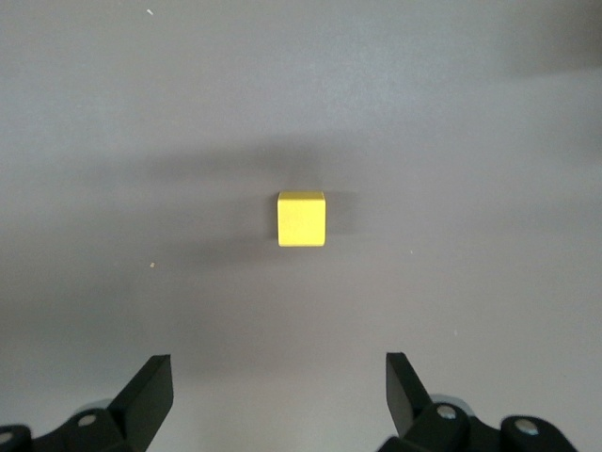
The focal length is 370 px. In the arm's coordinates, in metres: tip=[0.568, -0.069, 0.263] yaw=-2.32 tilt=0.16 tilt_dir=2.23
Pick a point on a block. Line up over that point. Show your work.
Block: at (301, 219)
Spot straight below the gripper: (295, 227)
Offset right in the image ≈ 0.006 m
Offset up in the image ≈ 0.008 m
Image right, in the arm's axes = (cos(yaw), sin(yaw)) = (cos(-2.32), sin(-2.32)) = (-0.681, -0.732)
Image up, in the arm's axes = (-sin(yaw), cos(yaw)) = (0.732, -0.681)
Move = offset right × image right + offset up × image up = 0.006 × (-0.681, -0.732) + 0.008 × (0.732, -0.681) = (0.002, -0.010) m
New position = tip + move = (0.568, -0.069) + (0.002, -0.010) = (0.570, -0.079) m
Length of the move = √(0.002² + (-0.010)²) = 0.010 m
Lined up before the move (within 0.02 m)? 0.010 < 0.02, so yes
